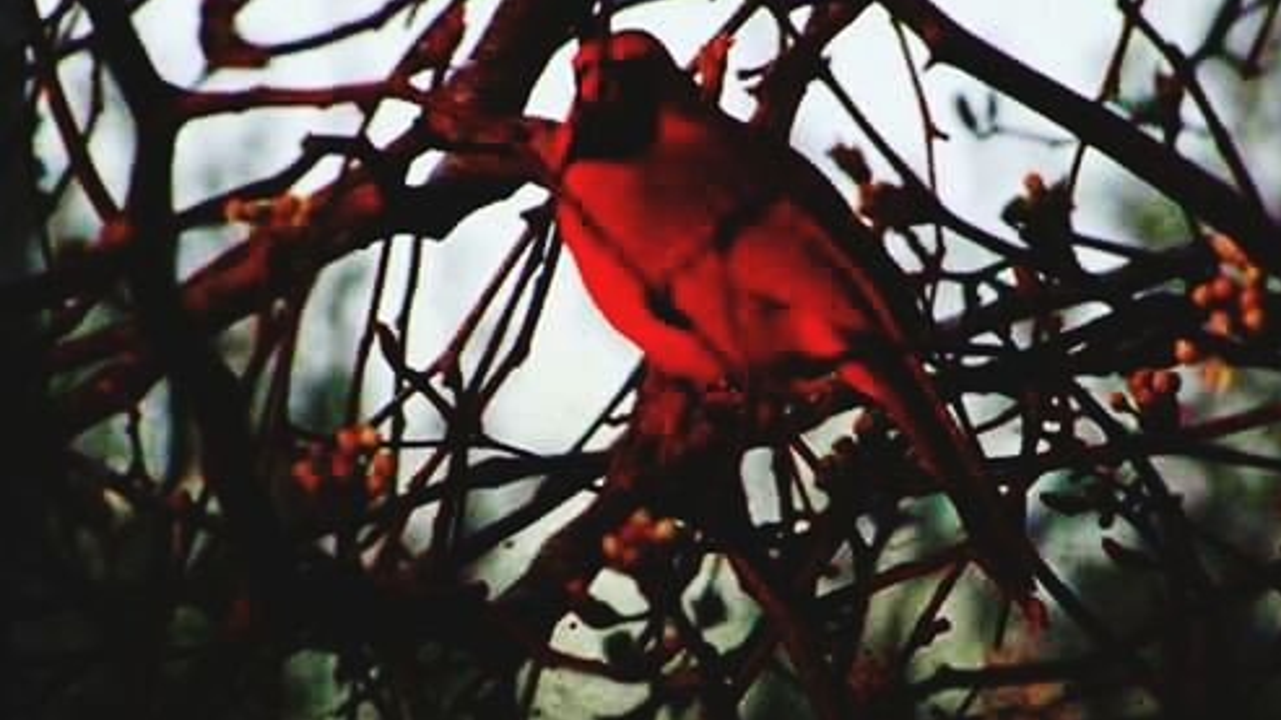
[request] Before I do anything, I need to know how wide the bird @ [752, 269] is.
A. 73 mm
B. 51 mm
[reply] A
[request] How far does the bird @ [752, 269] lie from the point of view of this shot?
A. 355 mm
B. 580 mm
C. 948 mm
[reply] C
